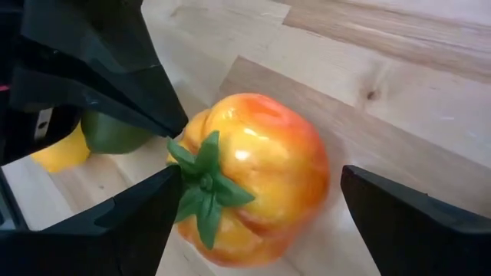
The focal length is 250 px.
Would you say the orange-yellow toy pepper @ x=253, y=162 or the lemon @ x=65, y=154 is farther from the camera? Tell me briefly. The more distant is the lemon.
